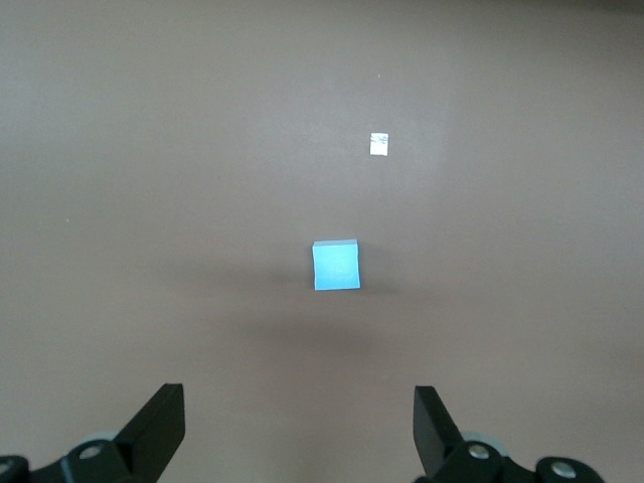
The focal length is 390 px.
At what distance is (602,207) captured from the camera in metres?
0.555

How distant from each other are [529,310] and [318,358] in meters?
0.326

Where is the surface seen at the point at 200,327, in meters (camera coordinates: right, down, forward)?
(-0.192, 0.126, 0.601)

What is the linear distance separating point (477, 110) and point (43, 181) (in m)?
0.641

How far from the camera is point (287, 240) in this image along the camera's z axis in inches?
22.74

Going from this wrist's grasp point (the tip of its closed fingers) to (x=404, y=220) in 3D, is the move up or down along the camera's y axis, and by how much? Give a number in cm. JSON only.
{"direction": "up", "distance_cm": 9.9}

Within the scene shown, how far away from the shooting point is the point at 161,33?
54.1cm

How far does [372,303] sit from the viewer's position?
0.587 metres

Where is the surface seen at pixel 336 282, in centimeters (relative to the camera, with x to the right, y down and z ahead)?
(1.5, 4.9, 52.9)

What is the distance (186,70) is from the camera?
547 millimetres

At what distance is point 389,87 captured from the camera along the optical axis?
21.31 inches

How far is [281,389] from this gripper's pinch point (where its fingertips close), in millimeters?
480

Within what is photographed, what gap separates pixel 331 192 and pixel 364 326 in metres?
0.207

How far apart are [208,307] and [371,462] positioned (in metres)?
0.360

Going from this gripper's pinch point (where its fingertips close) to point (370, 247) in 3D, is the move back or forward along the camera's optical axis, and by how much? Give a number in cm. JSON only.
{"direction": "forward", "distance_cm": 41.0}

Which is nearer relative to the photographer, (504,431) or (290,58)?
(290,58)

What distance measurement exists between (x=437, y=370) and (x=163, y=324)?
429 mm

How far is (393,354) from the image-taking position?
1.958 ft

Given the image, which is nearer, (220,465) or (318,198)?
(318,198)

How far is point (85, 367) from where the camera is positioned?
24.31 inches

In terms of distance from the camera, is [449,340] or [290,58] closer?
[290,58]

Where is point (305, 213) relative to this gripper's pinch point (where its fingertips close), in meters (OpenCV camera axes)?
(-0.019, -0.109, 0.407)

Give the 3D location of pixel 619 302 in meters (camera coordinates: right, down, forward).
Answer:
(0.436, 0.084, 0.573)

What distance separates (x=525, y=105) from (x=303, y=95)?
31.0 centimetres

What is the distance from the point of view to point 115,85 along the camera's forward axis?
1.816ft
